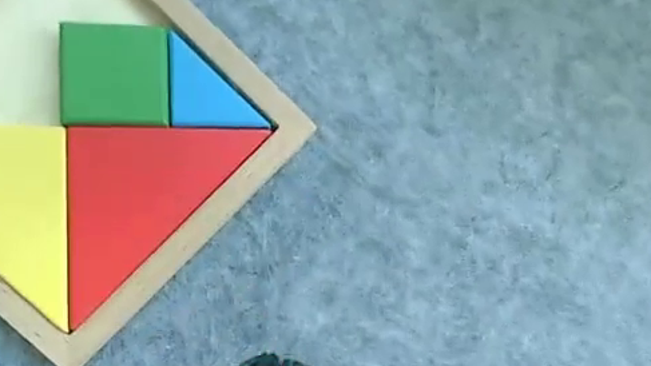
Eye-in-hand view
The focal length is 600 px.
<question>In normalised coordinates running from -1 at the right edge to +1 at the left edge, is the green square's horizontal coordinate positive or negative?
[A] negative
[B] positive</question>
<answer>B</answer>
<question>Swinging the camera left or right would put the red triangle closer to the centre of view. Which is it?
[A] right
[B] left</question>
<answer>B</answer>
